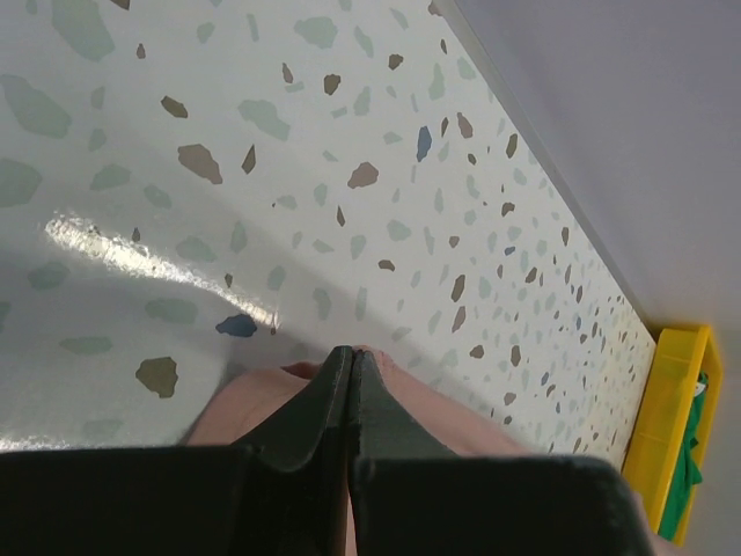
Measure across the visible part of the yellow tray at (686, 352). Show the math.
Physical size: about 28.2 cm
Opposite edges: (648, 516), (701, 327)
Apparent size = sqrt((701 - 648)^2 + (516 - 327)^2) = 196 px
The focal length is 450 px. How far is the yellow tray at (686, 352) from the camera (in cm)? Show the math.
Distance = focal length * physical size / apparent size = 450 * 28.2 / 196 = 64.7 cm
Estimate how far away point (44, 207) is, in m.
0.150
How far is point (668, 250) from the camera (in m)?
0.492
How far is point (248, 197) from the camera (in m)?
0.200
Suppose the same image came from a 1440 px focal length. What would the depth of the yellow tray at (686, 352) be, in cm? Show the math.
Distance = focal length * physical size / apparent size = 1440 * 28.2 / 196 = 207.2 cm
